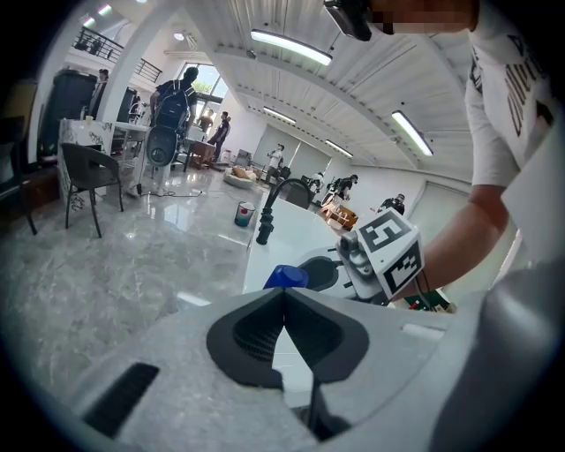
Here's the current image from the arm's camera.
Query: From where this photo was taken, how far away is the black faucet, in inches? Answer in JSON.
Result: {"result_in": 24.2}
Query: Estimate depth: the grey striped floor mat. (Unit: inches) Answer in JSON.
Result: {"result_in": null}
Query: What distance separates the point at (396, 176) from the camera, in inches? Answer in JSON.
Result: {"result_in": 135.1}
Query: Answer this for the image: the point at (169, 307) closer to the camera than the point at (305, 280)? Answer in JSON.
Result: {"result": false}
